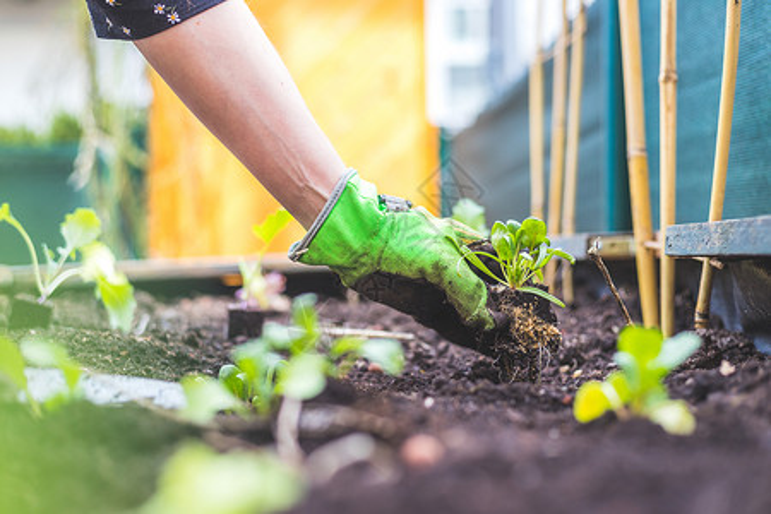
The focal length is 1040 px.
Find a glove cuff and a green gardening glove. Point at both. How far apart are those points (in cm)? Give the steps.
Glove cuff: pixel (346, 225), depth ≈ 88.5 cm
Green gardening glove: pixel (401, 261), depth ≈ 89.1 cm
Offset across the image ≈ 5.6 cm
Depth offset = 89.1 − 88.5 = 0.6 cm
Distance = √(offset across the image² + depth offset²) = √(5.6² + 0.6²) = 5.6 cm
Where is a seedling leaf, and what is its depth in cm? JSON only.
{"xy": [117, 302], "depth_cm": 105.4}
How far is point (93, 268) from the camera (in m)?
1.030
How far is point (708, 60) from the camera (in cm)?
109.6
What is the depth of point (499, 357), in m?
0.924
